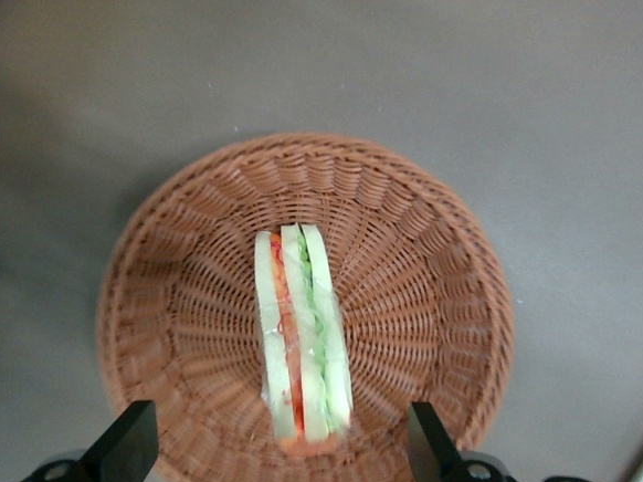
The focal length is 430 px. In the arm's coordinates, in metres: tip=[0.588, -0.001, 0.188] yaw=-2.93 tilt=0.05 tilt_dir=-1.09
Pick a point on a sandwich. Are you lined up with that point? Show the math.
Sandwich: at (298, 338)
Where the gripper would land: (299, 340)
Error right in the picture ≈ -0.001 m
Error up in the picture ≈ 0.000 m
Picture right, in the arm's axes = (cos(yaw), sin(yaw)) = (cos(-2.93), sin(-2.93)) = (-0.978, -0.210)
Picture up, in the arm's axes = (-sin(yaw), cos(yaw)) = (0.210, -0.978)
Move = error right × picture right + error up × picture up = -0.001 × (-0.978, -0.210) + 0.000 × (0.210, -0.978) = (0.001, 0.000) m
Goal = tip + move = (0.588, -0.001) + (0.001, 0.000) = (0.589, -0.001) m
Length of the move = √(0.001² + 0.000²) = 0.001 m
Lined up (within 0.02 m)? 0.001 < 0.02, so yes
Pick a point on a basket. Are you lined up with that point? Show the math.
Basket: at (425, 265)
Where the gripper would land: (299, 340)
Error right in the picture ≈ 0.096 m
Error up in the picture ≈ 0.036 m
Picture right, in the arm's axes = (cos(yaw), sin(yaw)) = (cos(-2.93), sin(-2.93)) = (-0.978, -0.210)
Picture up, in the arm's axes = (-sin(yaw), cos(yaw)) = (0.210, -0.978)
Move = error right × picture right + error up × picture up = 0.096 × (-0.978, -0.210) + 0.036 × (0.210, -0.978) = (-0.086, -0.055) m
Goal = tip + move = (0.588, -0.001) + (-0.086, -0.055) = (0.502, -0.056) m
Length of the move = √((-0.086)² + (-0.055)²) = 0.102 m
Lined up (within 0.02 m)? 0.102 ≥ 0.02, so no
